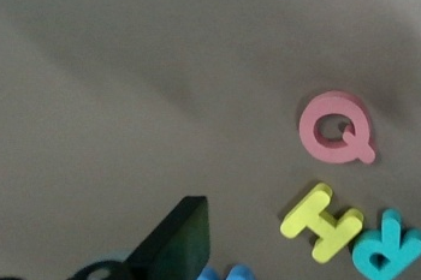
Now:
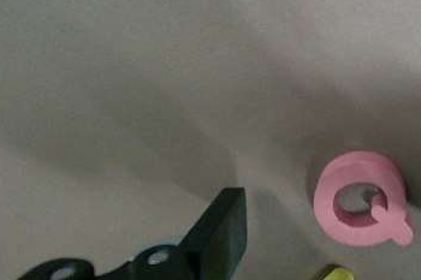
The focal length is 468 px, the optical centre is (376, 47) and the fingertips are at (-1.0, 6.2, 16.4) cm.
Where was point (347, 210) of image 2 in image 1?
[325, 135]
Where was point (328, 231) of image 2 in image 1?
[311, 151]
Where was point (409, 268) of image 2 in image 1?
[373, 182]
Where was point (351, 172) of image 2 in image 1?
[327, 106]
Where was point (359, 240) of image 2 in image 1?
[333, 159]
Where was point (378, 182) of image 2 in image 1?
[348, 114]
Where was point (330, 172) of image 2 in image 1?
[310, 106]
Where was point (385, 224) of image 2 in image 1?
[353, 146]
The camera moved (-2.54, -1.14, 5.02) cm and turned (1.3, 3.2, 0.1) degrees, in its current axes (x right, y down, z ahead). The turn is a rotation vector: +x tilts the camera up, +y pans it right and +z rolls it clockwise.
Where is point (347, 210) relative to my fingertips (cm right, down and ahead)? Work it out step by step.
Match in image 1: (325, 135)
Lens distortion: small
Corrected for the turn = (325, 135) rotated by (-1.3, -3.2, -0.1) degrees = (298, 147)
Disparity in y = 147 - 210 = -63 px
Pixels from centre = 147 - 47 = 100 px
Depth = (focal length * move down - pixels from centre * move ahead) / disparity = (468 * (-1.14) - 100 * 5.02) / (-63) = (-533.52 - 502) / (-63) = -1035.52 / (-63) = 16.4 cm
Right of the camera = (x - centre x) * depth / focal length = (347 - 376) * 16.4 / 468 = -1.0 cm
Down from the camera = (y - centre y) * depth / focal length = (210 - 47) * 16.4 / 468 = 5.7 cm
Offset = (right, down, depth) - fingertips = (-1.0, 5.7, 16.4) - (-1.0, 6.2, 16.4) = (0.0, -0.5, 0.0) cm
Between the fingers? yes
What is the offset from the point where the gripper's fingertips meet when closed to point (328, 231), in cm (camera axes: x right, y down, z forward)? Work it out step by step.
Match in image 1: (311, 151)
Lens distortion: small
Corrected for the turn = (311, 151) rotated by (-1.3, -3.2, -0.1) degrees = (284, 163)
Disparity in y = 163 - 231 = -68 px
Pixels from centre = 163 - 47 = 116 px
Depth = (focal length * move down - pixels from centre * move ahead) / disparity = (468 * (-1.14) - 116 * 5.02) / (-68) = (-533.52 - 582.32) / (-68) = -1115.84 / (-68) = 16.4 cm
Right of the camera = (x - centre x) * depth / focal length = (328 - 376) * 16.4 / 468 = -1.7 cm
Down from the camera = (y - centre y) * depth / focal length = (231 - 47) * 16.4 / 468 = 6.4 cm
Offset = (right, down, depth) - fingertips = (-1.7, 6.4, 16.4) - (-1.0, 6.2, 16.4) = (-0.7, 0.2, 0.0) cm
Between the fingers? yes
